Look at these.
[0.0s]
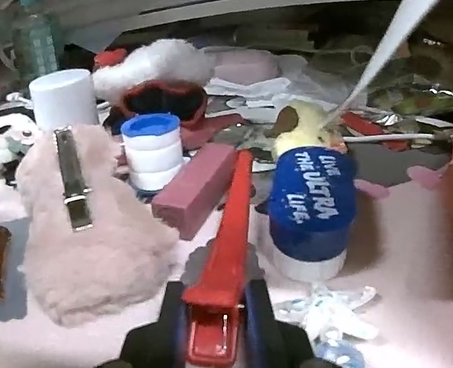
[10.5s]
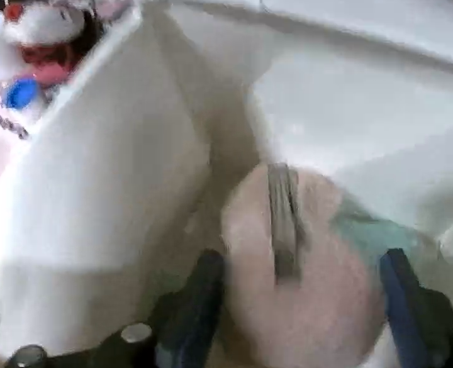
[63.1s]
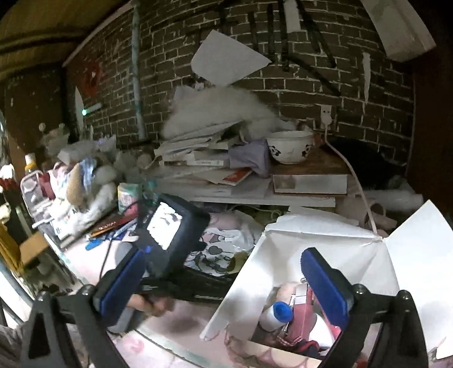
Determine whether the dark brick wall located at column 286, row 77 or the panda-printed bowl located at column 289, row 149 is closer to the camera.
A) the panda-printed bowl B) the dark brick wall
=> A)
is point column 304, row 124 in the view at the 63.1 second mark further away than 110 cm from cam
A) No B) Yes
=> A)
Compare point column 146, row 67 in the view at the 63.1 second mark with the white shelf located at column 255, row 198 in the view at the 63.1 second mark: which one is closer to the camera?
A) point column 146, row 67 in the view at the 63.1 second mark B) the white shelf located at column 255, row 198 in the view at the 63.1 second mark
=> B)
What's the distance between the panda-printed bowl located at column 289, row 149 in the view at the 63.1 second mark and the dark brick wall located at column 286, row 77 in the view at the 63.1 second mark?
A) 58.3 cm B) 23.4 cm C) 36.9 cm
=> C)
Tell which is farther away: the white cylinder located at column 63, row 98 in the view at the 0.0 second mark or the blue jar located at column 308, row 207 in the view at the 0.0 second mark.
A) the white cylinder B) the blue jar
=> A)
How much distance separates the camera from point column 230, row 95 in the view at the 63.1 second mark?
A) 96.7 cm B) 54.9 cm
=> B)
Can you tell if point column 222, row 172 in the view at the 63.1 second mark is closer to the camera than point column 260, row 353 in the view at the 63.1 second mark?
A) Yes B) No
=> B)
